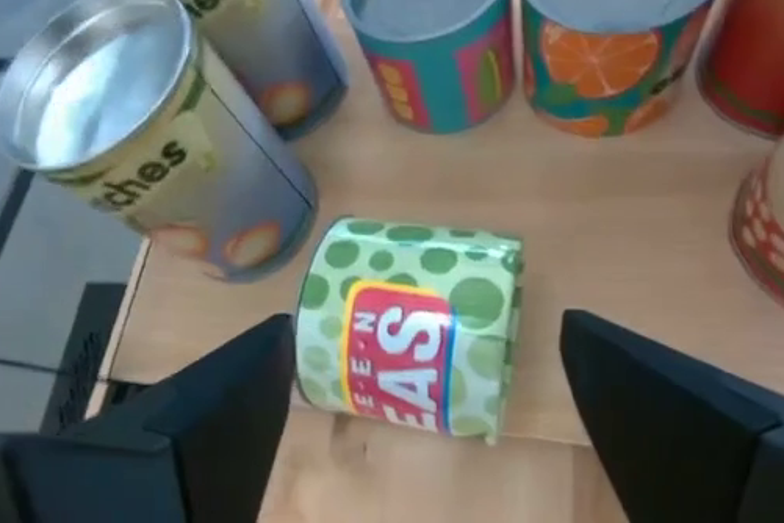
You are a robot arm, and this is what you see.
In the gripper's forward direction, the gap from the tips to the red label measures 2.6 cm.
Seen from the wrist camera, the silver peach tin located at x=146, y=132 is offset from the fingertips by 7.4 cm left.
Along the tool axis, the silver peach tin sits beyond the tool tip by 4.3 cm.
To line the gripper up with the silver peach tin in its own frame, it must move 3.8 cm up.
